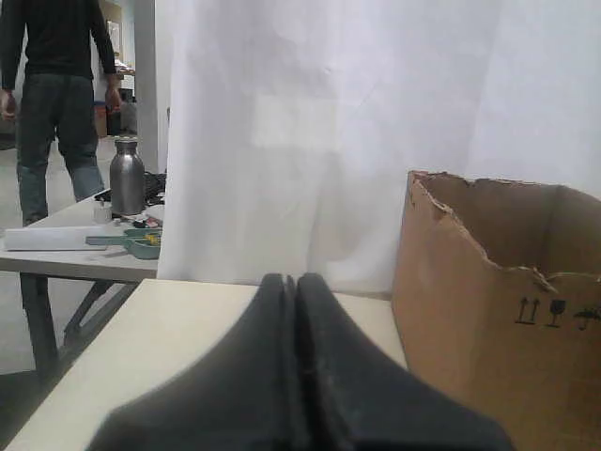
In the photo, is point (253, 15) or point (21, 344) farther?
point (21, 344)

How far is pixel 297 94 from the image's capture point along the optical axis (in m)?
0.627

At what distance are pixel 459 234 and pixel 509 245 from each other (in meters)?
0.272

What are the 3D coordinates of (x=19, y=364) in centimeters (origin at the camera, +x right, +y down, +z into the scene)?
(-91.6, 52.2, 153.0)

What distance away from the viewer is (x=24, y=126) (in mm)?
1964

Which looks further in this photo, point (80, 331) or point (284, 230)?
point (80, 331)

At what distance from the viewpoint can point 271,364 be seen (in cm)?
7.4

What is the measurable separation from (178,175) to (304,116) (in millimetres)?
198

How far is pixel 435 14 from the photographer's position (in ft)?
1.956

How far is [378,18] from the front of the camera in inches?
23.62

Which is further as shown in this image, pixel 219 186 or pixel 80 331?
pixel 80 331

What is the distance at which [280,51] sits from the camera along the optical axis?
611mm

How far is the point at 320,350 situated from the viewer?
0.082 metres

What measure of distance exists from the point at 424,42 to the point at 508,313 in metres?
0.398

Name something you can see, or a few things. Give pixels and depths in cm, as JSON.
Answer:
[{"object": "metal bottle", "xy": [126, 176], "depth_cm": 103.0}, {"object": "standing person", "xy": [56, 85], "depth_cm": 191.5}]

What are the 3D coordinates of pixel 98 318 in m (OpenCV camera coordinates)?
(-0.714, 0.403, 1.658)

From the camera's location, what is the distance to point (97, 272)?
856 millimetres

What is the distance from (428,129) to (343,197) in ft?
0.496
